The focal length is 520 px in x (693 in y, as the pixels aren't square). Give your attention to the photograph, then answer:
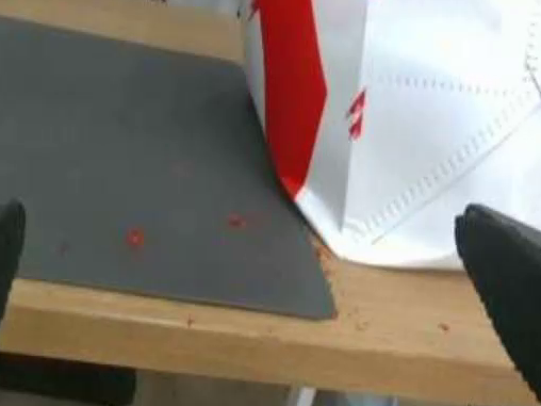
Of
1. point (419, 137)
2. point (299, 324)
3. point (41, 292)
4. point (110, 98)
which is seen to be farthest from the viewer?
point (110, 98)

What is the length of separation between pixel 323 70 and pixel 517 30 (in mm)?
105

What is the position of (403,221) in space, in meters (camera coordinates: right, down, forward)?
(0.078, 0.008, 0.327)

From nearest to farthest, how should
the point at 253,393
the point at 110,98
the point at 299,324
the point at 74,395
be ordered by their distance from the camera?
the point at 299,324 → the point at 110,98 → the point at 74,395 → the point at 253,393

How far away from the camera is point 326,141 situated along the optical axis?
326 mm

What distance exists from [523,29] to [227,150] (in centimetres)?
20.7

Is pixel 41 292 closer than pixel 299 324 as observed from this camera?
Yes

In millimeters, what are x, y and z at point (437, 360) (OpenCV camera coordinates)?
(83, 60, 276)

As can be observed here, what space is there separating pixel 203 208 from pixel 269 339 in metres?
0.10

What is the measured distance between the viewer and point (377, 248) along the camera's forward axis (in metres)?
0.33

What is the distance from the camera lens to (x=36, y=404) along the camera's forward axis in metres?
1.22

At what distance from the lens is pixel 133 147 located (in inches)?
14.96

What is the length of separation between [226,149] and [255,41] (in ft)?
0.25

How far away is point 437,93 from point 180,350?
0.18 metres

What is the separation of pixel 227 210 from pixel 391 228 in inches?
3.99

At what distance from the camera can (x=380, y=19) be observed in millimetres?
299

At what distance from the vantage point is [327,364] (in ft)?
0.87

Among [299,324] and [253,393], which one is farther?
[253,393]

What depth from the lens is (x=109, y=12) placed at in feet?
2.33

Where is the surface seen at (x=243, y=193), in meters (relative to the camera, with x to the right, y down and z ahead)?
(-0.020, -0.005, 0.363)

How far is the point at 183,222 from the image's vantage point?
315 millimetres

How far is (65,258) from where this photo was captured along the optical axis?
257mm

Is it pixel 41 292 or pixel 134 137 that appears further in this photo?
pixel 134 137
